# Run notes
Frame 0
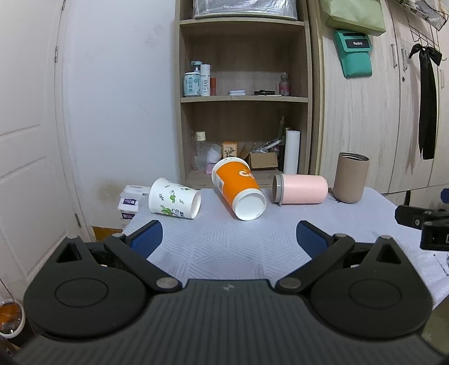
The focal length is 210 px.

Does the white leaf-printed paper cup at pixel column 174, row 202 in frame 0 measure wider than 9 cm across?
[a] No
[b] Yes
[a]
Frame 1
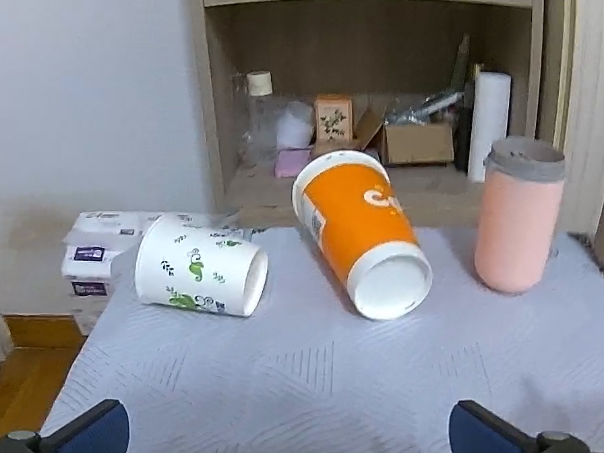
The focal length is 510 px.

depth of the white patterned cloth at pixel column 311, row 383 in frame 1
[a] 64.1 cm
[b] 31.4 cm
[b]
